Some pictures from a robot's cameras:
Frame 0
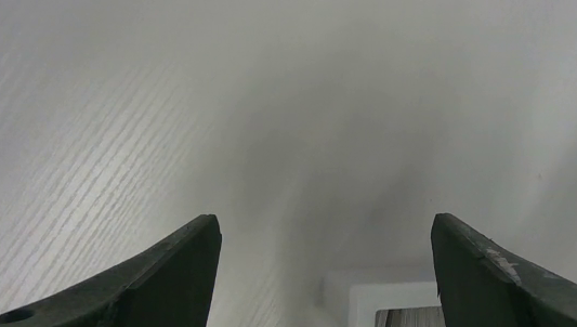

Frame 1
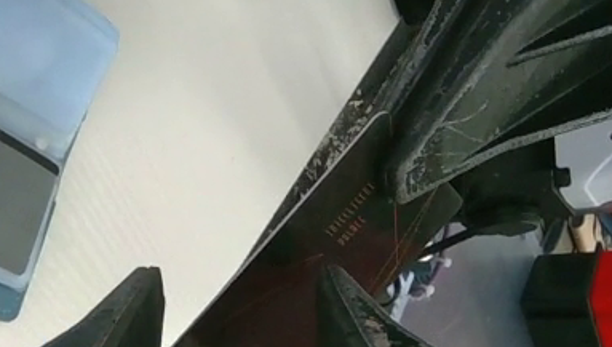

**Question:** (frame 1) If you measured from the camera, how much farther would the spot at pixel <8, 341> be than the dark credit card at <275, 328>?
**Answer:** 12.4 cm.

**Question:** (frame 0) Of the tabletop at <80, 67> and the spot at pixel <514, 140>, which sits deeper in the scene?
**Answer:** The spot at pixel <514, 140>.

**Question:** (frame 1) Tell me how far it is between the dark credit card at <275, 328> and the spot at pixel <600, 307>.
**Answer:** 67.8 cm.

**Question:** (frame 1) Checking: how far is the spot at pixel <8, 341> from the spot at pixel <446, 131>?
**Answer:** 22.4 cm.

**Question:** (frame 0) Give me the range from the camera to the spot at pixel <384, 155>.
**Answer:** 27.7 cm.

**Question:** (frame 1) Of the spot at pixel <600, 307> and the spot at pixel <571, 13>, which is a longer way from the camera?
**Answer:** The spot at pixel <600, 307>.

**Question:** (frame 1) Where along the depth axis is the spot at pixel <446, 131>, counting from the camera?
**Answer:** 14.6 cm.

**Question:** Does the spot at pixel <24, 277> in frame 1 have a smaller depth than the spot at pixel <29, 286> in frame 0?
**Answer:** Nope.

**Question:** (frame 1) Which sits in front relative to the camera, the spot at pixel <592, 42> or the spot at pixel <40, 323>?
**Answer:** The spot at pixel <592, 42>.

